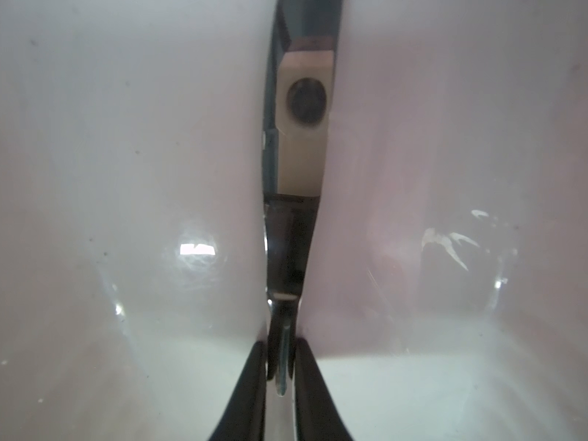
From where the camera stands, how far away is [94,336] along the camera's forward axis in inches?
3.17

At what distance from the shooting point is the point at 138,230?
66 mm

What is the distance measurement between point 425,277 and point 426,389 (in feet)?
0.163

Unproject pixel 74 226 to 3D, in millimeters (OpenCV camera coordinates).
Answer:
(-59, 2, 64)

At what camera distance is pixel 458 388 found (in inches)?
3.78

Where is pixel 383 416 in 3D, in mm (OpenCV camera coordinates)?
(36, 74, 103)

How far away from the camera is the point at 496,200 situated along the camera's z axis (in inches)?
2.56

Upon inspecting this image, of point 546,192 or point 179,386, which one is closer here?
point 546,192

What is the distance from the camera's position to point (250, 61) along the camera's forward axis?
0.052m

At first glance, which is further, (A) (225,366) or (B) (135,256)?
(A) (225,366)

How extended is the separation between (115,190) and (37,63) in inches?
1.10

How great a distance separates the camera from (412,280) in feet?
0.248

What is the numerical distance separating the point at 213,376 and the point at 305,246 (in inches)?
2.47

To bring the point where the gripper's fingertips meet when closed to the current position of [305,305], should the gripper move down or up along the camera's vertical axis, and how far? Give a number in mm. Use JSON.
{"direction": "up", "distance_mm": 23}

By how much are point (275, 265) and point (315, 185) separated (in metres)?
0.025

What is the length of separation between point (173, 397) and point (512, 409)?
0.428ft

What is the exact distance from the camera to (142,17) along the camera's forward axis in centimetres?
4.7

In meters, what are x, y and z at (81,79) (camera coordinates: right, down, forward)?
(-0.045, -0.028, 0.050)

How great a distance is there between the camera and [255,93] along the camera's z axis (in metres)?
0.055

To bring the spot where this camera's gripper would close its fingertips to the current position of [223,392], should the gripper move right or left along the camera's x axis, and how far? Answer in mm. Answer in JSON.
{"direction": "left", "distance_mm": 21}

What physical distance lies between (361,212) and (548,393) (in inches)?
3.93

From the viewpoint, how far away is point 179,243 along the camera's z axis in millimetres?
69

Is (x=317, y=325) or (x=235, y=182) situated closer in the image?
(x=235, y=182)

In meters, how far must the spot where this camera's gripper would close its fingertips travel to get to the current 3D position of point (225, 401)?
0.028

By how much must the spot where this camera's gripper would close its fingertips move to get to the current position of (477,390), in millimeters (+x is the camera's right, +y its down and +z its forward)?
(74, 10, 1)
